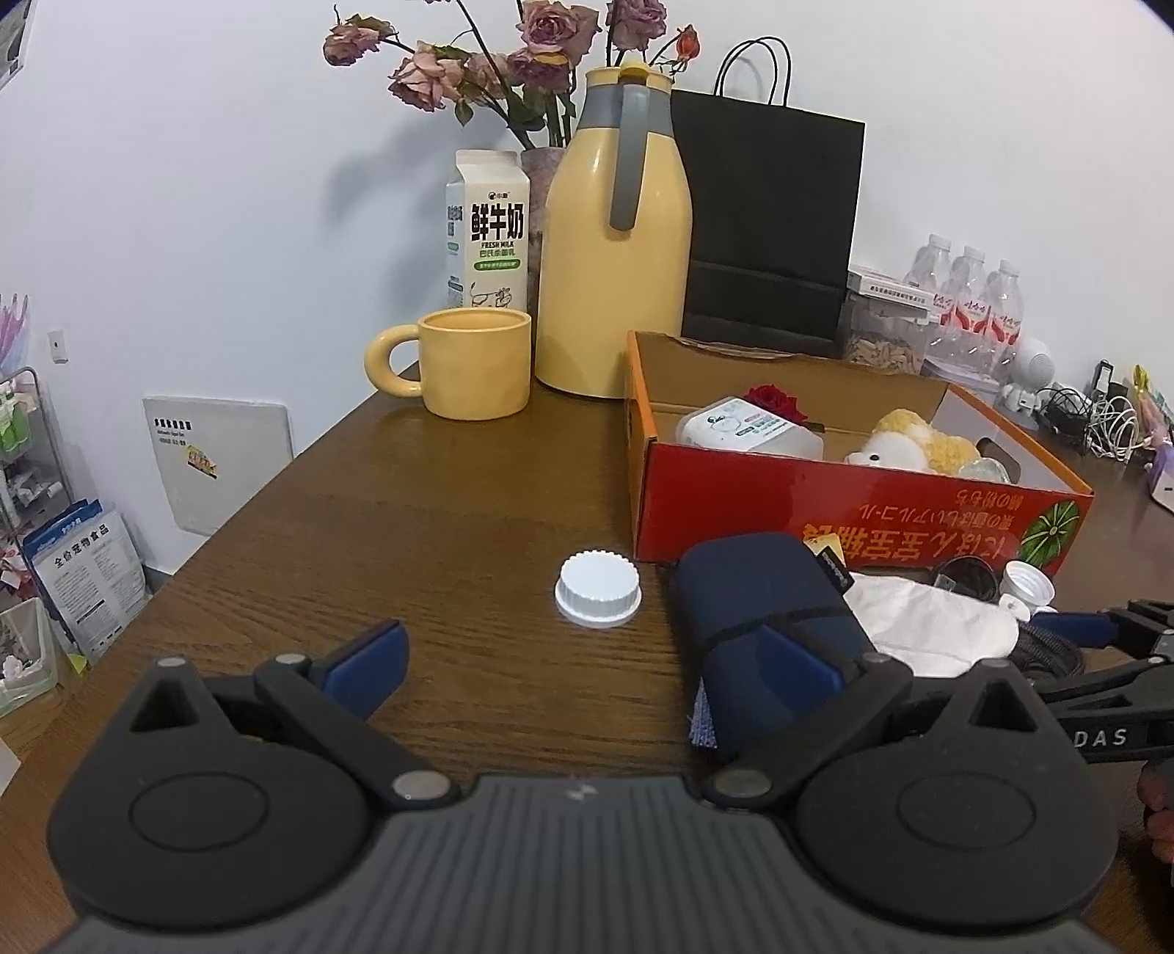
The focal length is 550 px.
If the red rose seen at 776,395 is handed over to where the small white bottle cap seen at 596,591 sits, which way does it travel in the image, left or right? left
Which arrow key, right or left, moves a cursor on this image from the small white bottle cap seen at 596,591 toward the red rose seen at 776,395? right
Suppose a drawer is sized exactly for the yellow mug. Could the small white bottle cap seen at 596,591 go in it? yes
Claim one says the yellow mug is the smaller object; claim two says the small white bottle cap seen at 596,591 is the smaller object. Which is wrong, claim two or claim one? claim one
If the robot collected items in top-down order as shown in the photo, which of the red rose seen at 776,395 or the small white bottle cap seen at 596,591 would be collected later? the small white bottle cap
